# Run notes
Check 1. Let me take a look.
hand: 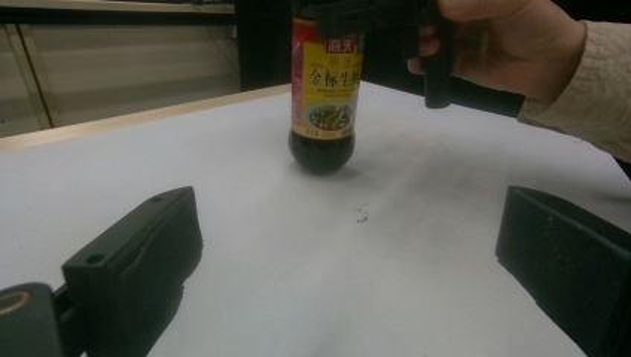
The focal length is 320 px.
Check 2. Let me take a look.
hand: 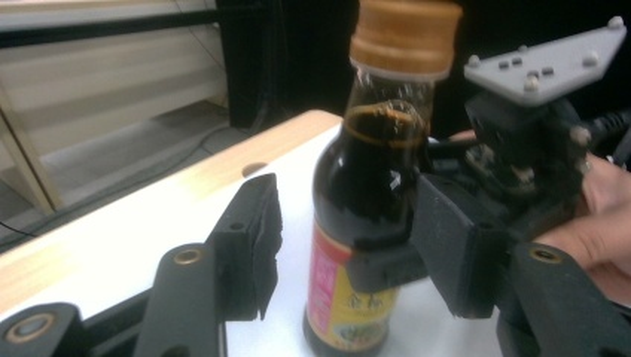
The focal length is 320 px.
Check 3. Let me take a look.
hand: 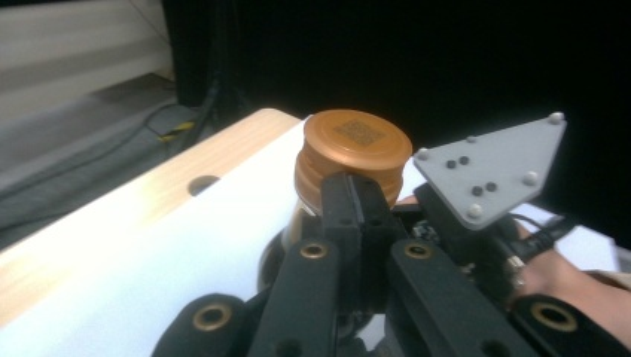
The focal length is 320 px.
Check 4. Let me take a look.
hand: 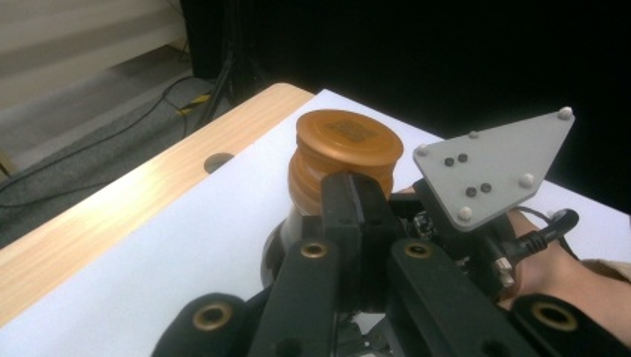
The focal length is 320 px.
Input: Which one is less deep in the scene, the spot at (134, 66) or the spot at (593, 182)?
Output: The spot at (593, 182).
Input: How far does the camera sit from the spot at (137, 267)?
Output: 323 millimetres.
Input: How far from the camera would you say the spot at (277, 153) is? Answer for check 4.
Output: 464 millimetres.
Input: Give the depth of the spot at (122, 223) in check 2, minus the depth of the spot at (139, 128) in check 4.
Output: -1120 millimetres.
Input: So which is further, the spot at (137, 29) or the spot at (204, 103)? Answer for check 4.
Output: The spot at (204, 103).
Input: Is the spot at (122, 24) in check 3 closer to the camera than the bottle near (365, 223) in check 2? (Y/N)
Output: N.
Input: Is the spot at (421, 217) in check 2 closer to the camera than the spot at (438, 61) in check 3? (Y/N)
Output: Y.
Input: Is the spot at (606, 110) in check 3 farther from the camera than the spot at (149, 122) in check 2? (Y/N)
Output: N.
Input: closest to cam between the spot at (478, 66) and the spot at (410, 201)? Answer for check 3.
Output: The spot at (410, 201).
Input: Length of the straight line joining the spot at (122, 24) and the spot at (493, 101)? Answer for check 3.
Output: 1475 millimetres.
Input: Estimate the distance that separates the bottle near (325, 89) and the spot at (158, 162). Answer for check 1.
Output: 179 millimetres.
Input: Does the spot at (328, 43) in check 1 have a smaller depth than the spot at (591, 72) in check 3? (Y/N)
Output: Y.
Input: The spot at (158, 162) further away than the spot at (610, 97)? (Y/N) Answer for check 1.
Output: Y.
